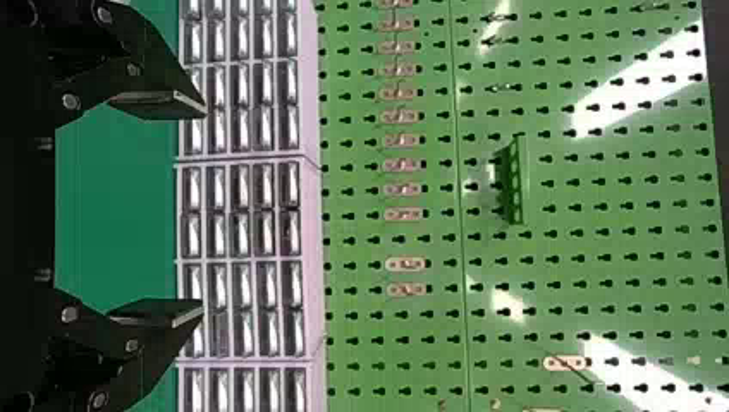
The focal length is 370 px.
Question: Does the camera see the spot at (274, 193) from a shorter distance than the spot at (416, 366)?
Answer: yes

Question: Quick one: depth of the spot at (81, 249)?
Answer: 0.43 metres

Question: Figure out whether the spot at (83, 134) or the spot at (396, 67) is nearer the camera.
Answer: the spot at (83, 134)

